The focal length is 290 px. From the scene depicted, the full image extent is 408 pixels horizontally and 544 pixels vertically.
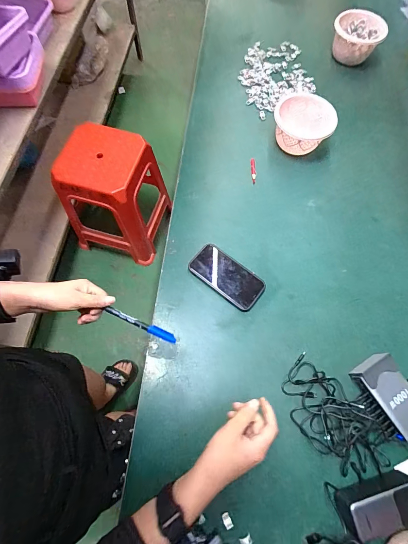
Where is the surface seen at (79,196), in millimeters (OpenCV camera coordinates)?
(-444, -270, 1029)

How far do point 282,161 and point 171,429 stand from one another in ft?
2.176

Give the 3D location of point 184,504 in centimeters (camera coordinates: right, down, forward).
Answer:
(-2.0, 24.2, 29.9)

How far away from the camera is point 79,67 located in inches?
51.64

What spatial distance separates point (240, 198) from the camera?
2.320 feet

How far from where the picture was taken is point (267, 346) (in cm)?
56.5

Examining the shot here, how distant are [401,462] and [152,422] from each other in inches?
17.14

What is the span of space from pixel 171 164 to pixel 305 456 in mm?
1882

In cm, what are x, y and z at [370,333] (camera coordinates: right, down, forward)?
(33.8, 12.5, 58.3)

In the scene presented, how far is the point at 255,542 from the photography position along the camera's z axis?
0.449 metres

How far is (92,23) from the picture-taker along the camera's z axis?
1433mm

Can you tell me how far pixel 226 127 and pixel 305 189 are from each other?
0.931ft

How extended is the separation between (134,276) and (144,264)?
0.213ft

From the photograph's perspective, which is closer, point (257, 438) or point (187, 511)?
point (187, 511)

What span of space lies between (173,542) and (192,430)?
0.226 metres

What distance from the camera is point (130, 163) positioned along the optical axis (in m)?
0.995

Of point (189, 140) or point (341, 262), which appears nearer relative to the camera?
point (341, 262)

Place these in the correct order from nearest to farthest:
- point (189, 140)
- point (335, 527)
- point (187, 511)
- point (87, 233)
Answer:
point (187, 511) < point (335, 527) < point (189, 140) < point (87, 233)

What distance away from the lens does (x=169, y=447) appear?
1.641 ft

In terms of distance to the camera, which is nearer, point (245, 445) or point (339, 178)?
point (245, 445)

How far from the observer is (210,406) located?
523 mm

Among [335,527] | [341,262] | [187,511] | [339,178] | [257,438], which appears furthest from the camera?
[339,178]

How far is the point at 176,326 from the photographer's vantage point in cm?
57.3
